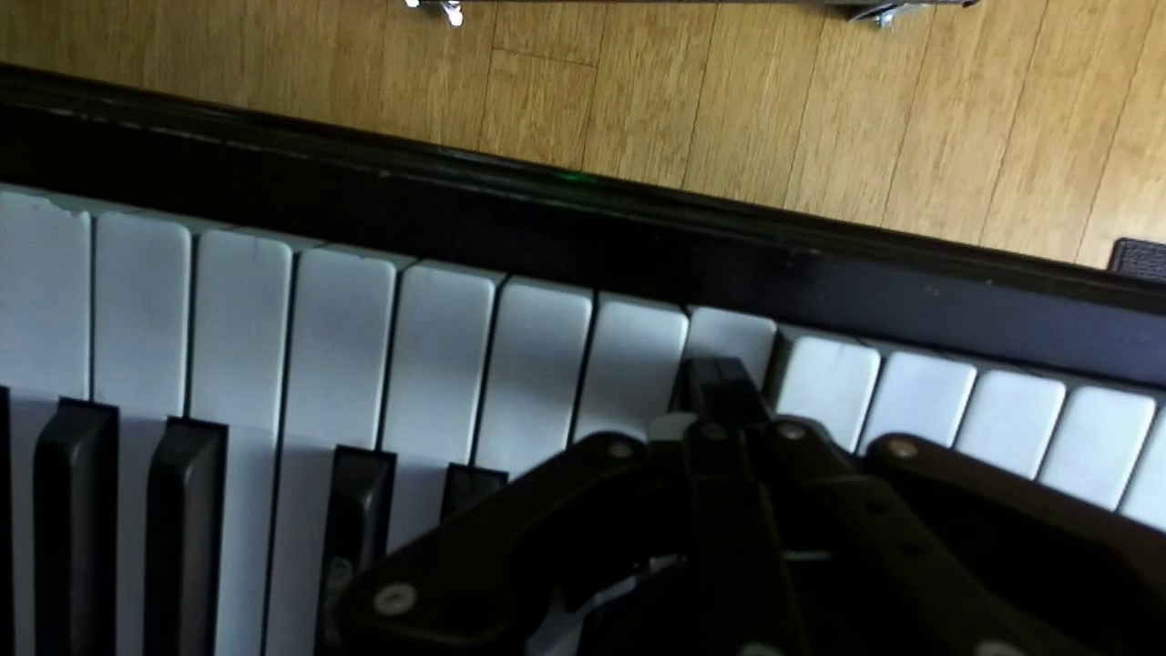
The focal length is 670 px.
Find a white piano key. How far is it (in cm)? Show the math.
Location: (731, 335)
Edge pixels: (687, 336), (771, 354)
Size in pixels = √((771 − 687)² + (354 − 336)²) = 86 px
Actual size ≈ 2.1 cm
Depth = focal length × actual size / size in pixels = 670 × 2.1 / 86 = 16.4 cm
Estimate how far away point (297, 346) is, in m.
0.162
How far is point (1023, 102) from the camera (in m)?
0.855
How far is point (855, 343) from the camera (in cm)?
16.6
